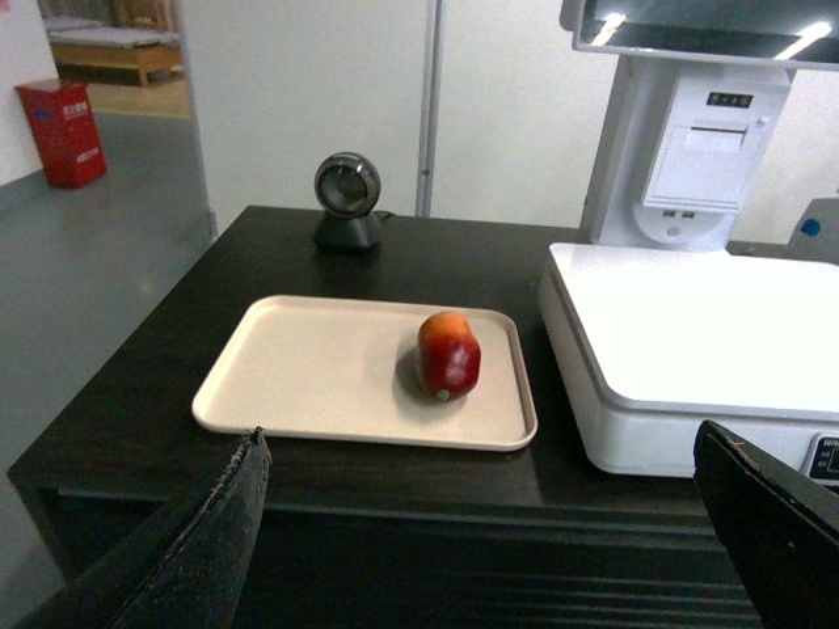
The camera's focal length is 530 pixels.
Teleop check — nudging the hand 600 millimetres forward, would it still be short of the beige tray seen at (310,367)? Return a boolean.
False
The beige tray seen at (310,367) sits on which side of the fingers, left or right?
Left.
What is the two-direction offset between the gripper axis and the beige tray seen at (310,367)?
123 millimetres to the left and 231 millimetres down.
